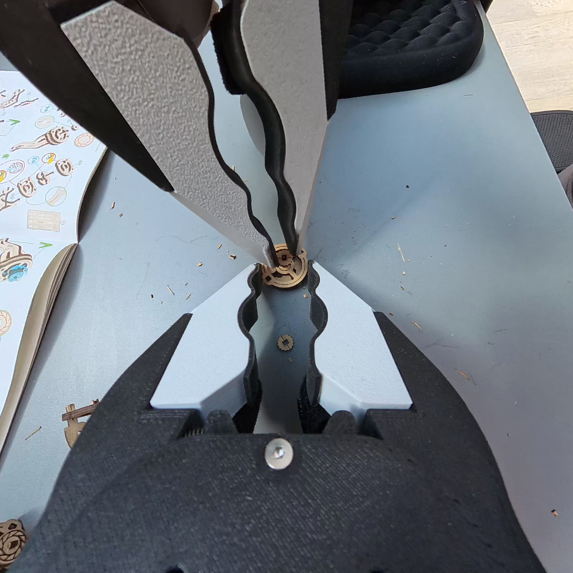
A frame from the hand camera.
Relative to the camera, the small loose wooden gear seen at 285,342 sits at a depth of 6 in.
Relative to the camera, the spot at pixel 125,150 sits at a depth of 3 in.
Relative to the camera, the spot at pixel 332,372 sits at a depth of 3 in.
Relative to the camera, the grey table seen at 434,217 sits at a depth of 6 in.
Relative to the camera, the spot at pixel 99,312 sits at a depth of 6 in.
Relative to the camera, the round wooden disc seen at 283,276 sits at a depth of 6 in.
